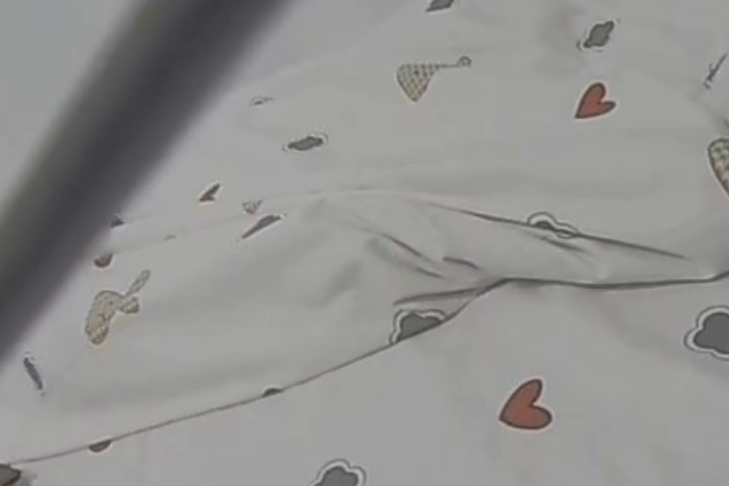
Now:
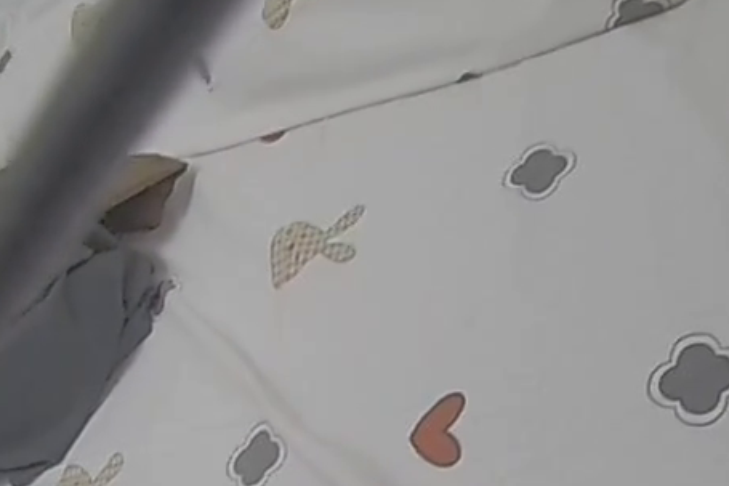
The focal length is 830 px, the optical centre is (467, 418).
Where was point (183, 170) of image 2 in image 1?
[18, 478]
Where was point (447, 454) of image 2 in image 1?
out of view
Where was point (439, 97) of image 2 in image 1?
[247, 411]
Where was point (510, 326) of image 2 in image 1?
out of view
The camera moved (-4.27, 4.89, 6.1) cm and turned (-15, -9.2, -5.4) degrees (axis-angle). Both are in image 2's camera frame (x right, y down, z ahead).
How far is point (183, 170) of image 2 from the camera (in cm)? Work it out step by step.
In image 1: (18, 478)
Lens distortion: too large to triangulate
Depth: about 72.9 cm
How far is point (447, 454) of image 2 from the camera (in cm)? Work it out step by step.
In image 1: out of view, so can't triangulate
Depth: about 43.7 cm
